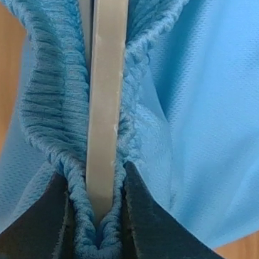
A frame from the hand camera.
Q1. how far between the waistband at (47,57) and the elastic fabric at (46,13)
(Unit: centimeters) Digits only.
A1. 1.3

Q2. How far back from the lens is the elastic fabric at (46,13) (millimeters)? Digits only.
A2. 123

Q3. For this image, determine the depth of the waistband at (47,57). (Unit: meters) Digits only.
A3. 0.120

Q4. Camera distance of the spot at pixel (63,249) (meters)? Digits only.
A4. 0.081

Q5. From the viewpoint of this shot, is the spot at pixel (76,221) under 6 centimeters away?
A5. no

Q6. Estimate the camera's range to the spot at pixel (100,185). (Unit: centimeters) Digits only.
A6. 10.8

